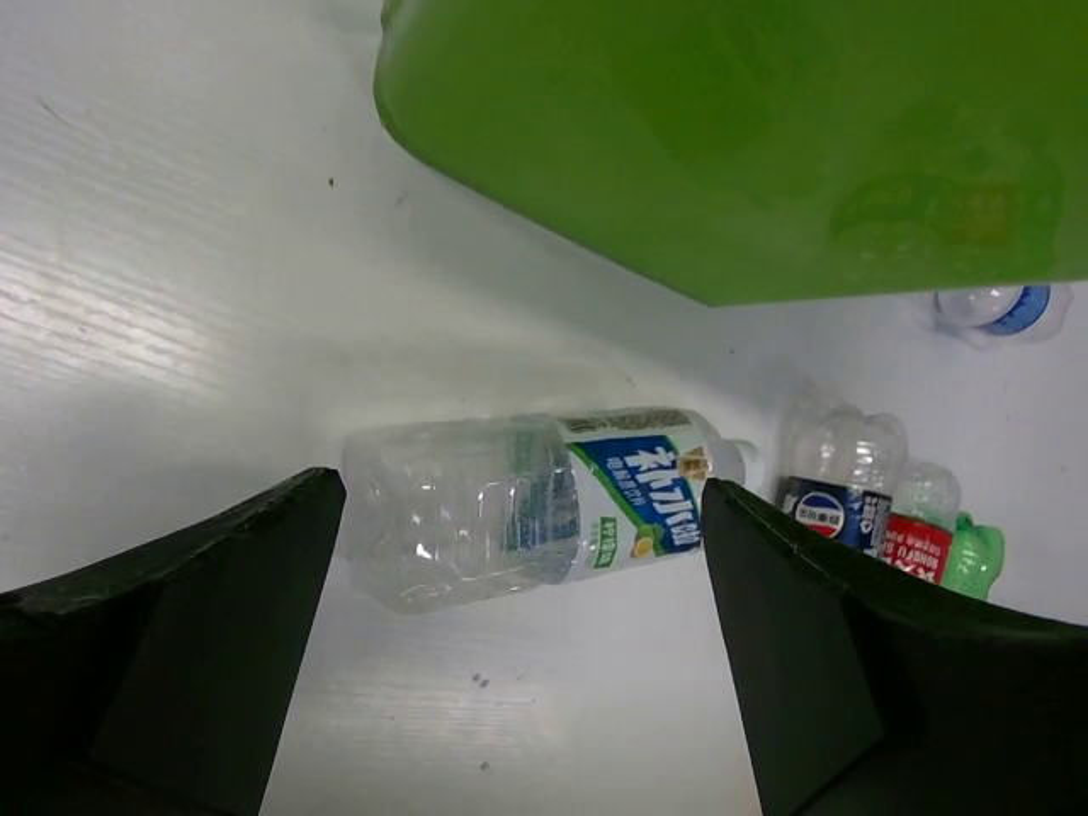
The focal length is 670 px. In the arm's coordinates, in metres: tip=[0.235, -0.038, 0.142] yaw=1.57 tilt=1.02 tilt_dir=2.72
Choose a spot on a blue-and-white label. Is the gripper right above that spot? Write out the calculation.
Blue-and-white label: pixel (844, 514)
Going straight down, the gripper lands at: (338, 456)
Gap right in the image ≈ 0.262 m
Gap up in the image ≈ -0.036 m
Image right, in the arm's axes = (cos(yaw), sin(yaw)) = (cos(1.57), sin(1.57)) = (0.001, 1.000)
Image up, in the arm's axes = (-sin(yaw), cos(yaw)) = (-1.000, 0.001)
Move = gap right · image right + gap up · image up = 0.262 · (0.001, 1.000) + (-0.036) · (-1.000, 0.001) = (0.036, 0.262) m
Goal = tip + move = (0.235, -0.038) + (0.036, 0.262) = (0.271, 0.224) m
Distance to move = √(0.036² + 0.262²) = 0.264 m
Lined up (within 0.02 m)? 0.264 ≥ 0.02, so no
